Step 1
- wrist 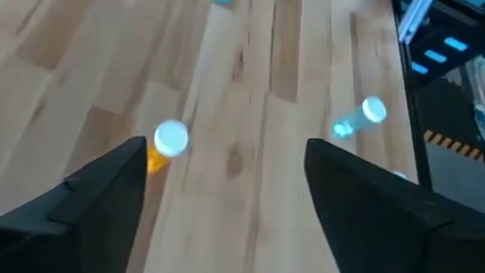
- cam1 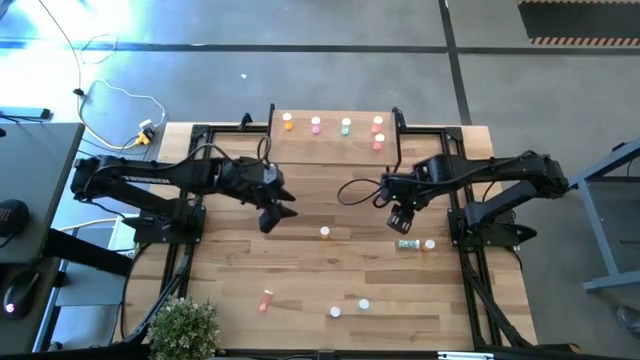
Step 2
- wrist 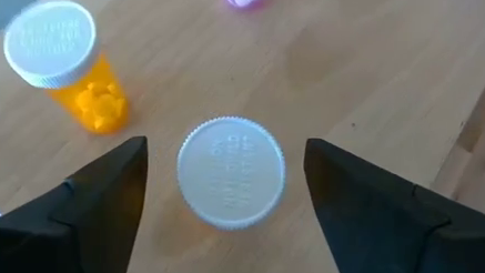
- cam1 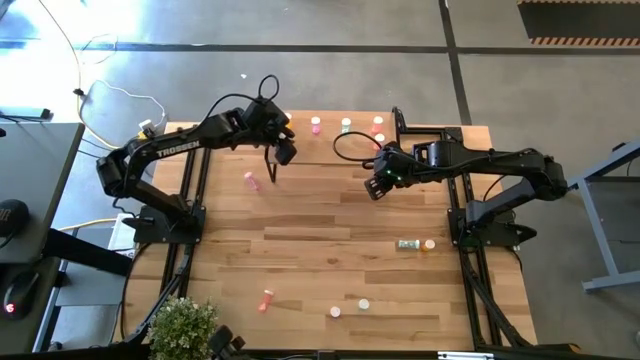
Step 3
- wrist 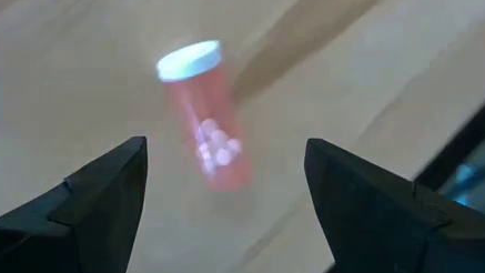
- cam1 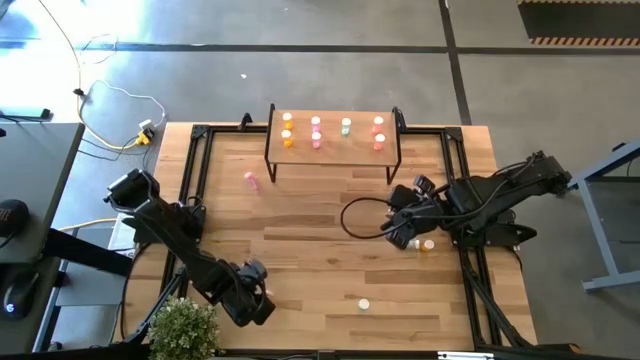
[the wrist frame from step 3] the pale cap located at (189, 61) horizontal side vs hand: Left
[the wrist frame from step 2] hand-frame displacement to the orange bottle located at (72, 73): Left by 4.6cm, up by 2.6cm, back by 0.0cm
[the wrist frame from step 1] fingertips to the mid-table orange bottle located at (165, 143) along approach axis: 15.7cm
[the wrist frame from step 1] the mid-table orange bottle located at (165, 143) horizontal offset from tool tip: Left by 3.8cm
